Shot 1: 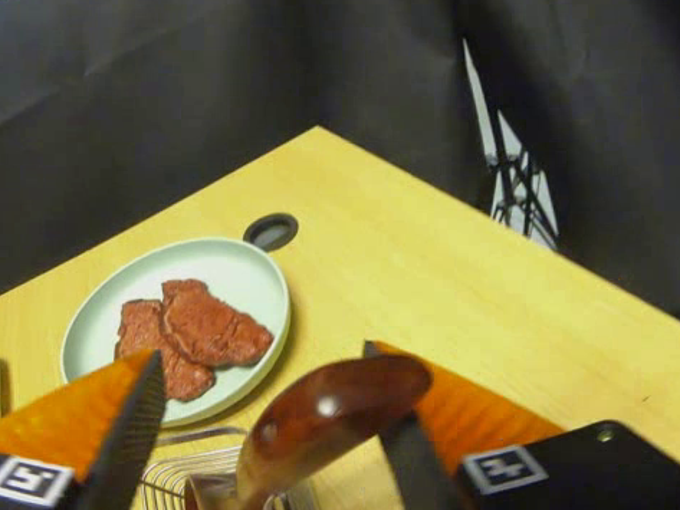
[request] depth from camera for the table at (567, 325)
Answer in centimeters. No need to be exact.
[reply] Its depth is about 28 centimetres.
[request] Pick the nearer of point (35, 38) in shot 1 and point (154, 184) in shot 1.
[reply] Point (35, 38) in shot 1 sits closer.
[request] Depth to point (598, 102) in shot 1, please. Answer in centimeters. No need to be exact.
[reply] About 51 centimetres from the camera.
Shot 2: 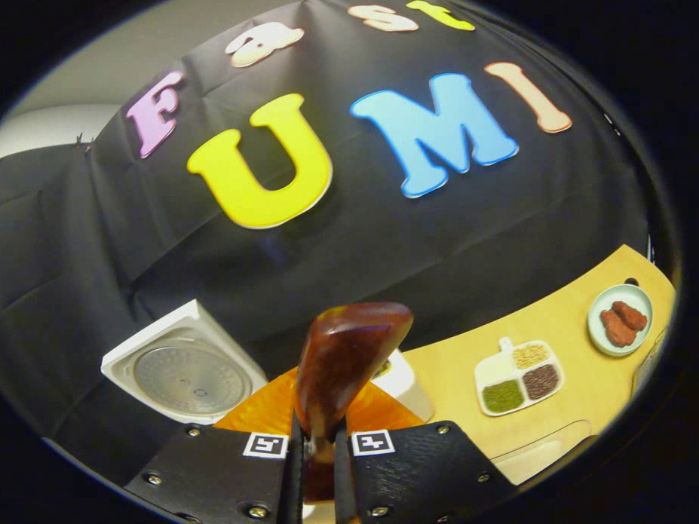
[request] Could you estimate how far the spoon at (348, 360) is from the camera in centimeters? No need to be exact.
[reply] 6 centimetres from the camera.
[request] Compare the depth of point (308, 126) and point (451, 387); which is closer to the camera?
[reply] I'd say point (451, 387).
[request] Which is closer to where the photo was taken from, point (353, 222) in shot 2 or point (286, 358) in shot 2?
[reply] Looks like point (353, 222) in shot 2.
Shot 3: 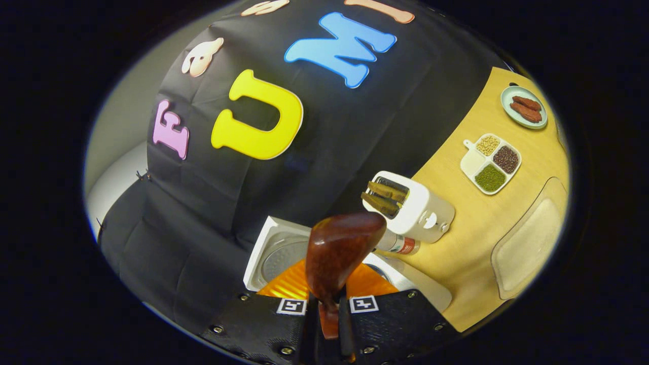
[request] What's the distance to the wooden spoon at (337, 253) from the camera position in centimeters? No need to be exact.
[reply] The camera is 7 centimetres from the wooden spoon at (337, 253).
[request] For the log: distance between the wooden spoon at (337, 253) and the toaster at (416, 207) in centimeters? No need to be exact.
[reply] Roughly 27 centimetres.
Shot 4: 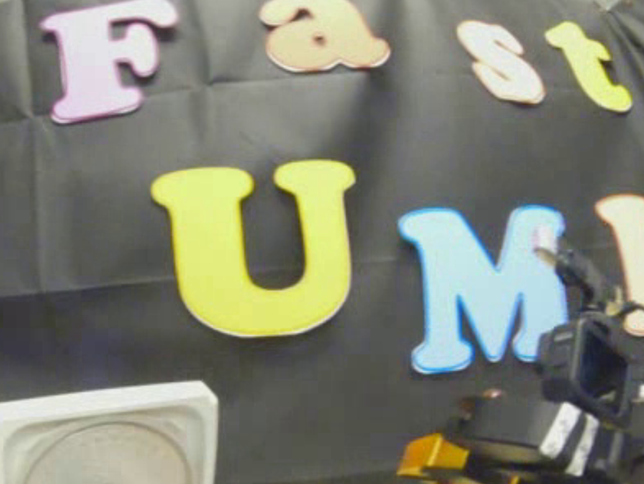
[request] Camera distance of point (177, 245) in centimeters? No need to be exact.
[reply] Roughly 87 centimetres from the viewpoint.
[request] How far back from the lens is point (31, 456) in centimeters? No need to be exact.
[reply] 40 centimetres from the camera.
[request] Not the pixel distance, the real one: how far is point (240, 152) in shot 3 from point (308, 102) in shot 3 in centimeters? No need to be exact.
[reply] About 33 centimetres.
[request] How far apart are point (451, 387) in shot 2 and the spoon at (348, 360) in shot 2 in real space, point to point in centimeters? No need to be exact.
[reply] About 45 centimetres.
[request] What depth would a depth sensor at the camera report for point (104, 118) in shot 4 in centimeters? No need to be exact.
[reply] Approximately 93 centimetres.
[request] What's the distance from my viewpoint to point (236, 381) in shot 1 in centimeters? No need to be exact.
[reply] Point (236, 381) in shot 1 sits about 30 centimetres away.
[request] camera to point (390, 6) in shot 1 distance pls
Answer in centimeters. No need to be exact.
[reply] 57 centimetres or so.
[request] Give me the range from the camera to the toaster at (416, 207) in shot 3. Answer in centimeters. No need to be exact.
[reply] The camera is 28 centimetres from the toaster at (416, 207) in shot 3.
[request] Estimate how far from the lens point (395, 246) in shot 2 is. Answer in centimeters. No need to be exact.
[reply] 54 centimetres or so.
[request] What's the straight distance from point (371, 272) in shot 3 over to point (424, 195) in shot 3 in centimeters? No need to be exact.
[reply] Looks like 24 centimetres.
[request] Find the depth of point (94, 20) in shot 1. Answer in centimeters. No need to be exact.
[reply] That's 44 centimetres.
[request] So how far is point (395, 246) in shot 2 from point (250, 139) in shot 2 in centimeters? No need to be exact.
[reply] Roughly 45 centimetres in a straight line.
